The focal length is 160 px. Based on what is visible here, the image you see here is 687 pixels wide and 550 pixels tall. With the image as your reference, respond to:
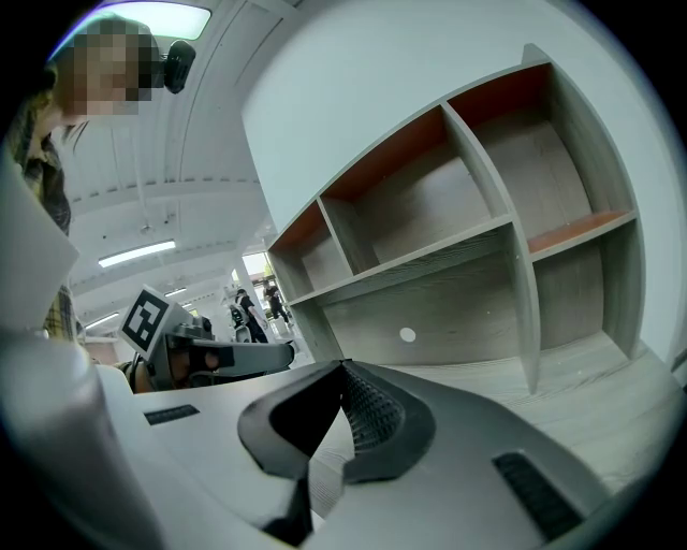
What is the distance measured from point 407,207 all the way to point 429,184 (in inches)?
3.06

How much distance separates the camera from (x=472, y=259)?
30.3cm

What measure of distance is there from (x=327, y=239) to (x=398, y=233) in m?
0.245

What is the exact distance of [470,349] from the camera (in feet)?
1.130

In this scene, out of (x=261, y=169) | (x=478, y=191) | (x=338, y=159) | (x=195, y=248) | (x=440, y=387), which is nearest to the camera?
(x=440, y=387)

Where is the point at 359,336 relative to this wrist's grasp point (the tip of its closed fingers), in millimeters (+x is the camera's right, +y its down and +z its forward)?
(65, 160, 468)

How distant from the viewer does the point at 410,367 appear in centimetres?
45.7

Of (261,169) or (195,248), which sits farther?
(195,248)

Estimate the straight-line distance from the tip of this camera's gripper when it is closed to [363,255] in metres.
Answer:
0.321

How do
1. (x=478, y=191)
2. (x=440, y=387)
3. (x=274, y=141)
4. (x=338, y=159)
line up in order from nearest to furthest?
(x=440, y=387)
(x=478, y=191)
(x=338, y=159)
(x=274, y=141)

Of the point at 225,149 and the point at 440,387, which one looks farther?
the point at 225,149

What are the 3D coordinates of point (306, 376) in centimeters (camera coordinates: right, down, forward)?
(-2.2, 5.7, 8.5)

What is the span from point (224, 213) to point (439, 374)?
3339mm

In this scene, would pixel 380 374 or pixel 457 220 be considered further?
pixel 457 220

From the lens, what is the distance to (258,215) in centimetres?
289.1

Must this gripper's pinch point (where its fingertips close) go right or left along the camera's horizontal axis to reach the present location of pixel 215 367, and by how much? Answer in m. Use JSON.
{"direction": "left", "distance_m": 0.119}

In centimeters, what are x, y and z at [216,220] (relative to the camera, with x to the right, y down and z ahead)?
(-227.8, -104.3, 236.9)

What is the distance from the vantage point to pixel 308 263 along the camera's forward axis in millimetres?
630

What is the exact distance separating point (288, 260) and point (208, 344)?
0.500 metres

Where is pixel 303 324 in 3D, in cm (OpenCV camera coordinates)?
(-14.5, 16.7, 56.2)

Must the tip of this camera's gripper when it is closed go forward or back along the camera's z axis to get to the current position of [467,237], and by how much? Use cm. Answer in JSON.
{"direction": "forward", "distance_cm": 9.7}

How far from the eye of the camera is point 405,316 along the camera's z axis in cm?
44.6

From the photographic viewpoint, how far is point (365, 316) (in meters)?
0.533

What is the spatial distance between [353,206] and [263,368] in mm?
443

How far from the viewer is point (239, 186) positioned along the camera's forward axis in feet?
6.529

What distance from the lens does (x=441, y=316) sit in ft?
1.245

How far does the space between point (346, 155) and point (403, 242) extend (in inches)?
12.29
